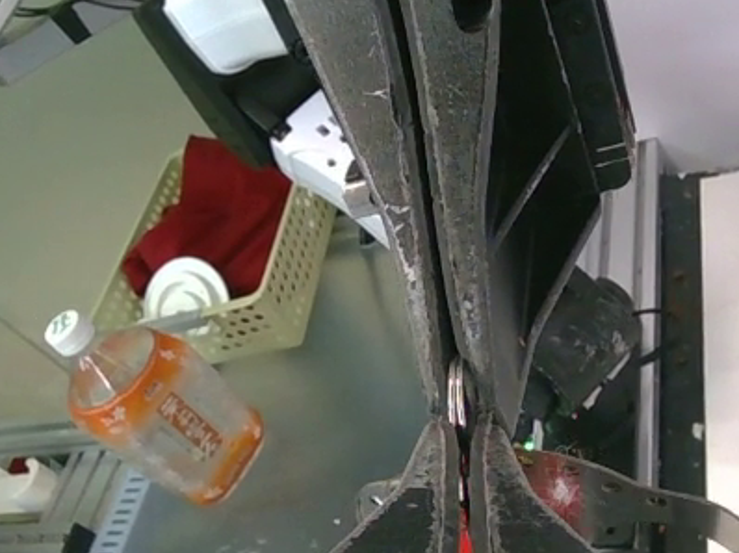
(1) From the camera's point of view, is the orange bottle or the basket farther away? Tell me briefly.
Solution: Looks like the basket.
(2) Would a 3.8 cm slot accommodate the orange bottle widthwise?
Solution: nope
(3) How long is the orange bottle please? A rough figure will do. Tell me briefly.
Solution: Maybe 19 cm.
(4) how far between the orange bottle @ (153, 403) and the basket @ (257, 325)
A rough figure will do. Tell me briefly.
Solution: They're about 17 cm apart.
